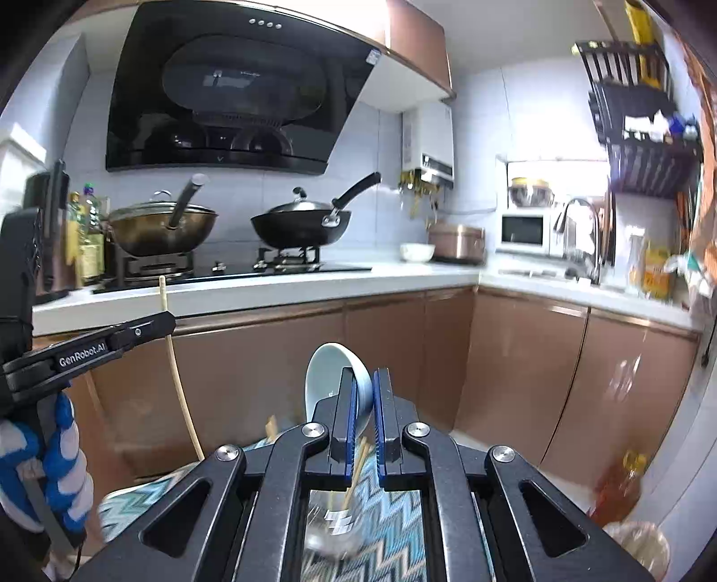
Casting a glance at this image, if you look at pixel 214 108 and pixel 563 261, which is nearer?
pixel 214 108

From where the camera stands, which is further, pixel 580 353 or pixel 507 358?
pixel 507 358

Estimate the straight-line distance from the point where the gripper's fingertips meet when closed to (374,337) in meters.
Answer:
0.57

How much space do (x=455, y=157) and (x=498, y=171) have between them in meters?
0.31

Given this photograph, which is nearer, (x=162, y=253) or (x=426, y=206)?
(x=162, y=253)

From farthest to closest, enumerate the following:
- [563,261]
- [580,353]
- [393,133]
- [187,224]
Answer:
[393,133] → [563,261] → [580,353] → [187,224]

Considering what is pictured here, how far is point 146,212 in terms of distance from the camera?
43.9 cm

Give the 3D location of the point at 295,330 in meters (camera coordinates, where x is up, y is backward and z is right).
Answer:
(-0.051, -0.555, -0.141)

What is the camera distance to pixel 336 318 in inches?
24.26

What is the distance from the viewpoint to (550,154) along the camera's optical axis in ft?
3.54

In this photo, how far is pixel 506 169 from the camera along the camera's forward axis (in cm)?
131.2

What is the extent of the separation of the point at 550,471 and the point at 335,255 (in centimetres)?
131.6

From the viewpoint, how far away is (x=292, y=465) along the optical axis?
0.06 meters

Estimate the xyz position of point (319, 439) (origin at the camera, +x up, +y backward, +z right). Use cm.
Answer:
(-4.0, -7.4, -1.4)

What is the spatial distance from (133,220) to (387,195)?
1.20 metres

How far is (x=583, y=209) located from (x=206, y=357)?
1554 millimetres

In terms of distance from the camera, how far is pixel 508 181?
4.310ft

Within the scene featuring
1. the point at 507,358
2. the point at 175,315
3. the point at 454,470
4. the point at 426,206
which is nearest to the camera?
the point at 454,470

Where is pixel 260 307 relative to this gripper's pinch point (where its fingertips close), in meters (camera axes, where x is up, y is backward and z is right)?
(0.032, -0.366, -0.198)

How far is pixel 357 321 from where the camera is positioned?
2.148 feet

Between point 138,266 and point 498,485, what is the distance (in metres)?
0.83

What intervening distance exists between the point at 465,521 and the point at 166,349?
1.657 feet

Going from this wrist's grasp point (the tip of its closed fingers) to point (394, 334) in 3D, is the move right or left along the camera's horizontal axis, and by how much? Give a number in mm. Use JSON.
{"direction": "right", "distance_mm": 78}

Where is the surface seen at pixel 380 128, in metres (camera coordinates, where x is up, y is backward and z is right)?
(0.944, -1.258, 0.084)

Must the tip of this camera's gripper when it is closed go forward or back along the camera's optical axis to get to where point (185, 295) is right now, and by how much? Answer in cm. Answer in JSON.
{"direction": "forward", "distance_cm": 26.7}

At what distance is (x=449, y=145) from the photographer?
4.575 ft

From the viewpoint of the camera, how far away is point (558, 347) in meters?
0.75
